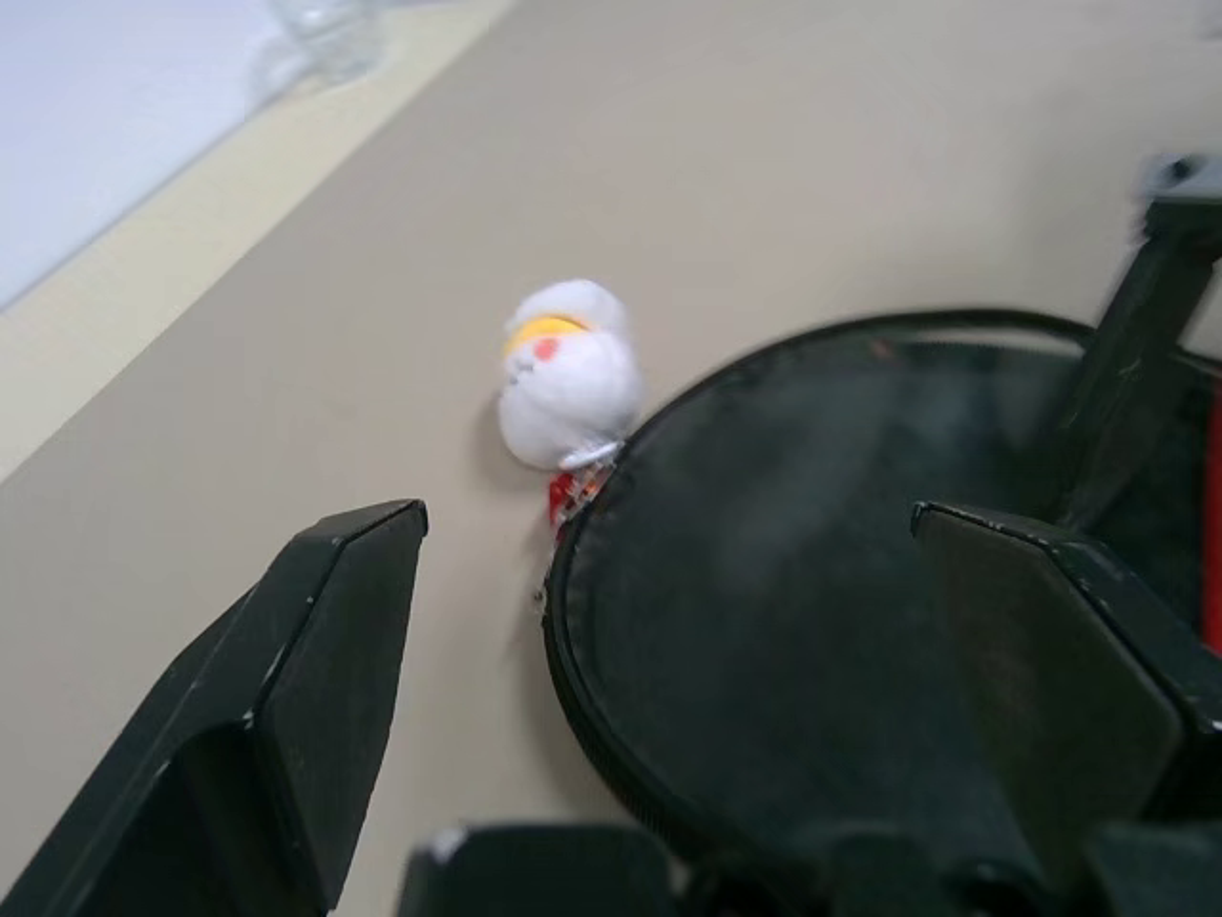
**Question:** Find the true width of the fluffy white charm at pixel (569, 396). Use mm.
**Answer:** 41

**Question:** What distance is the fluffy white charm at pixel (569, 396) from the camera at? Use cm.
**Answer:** 23.0

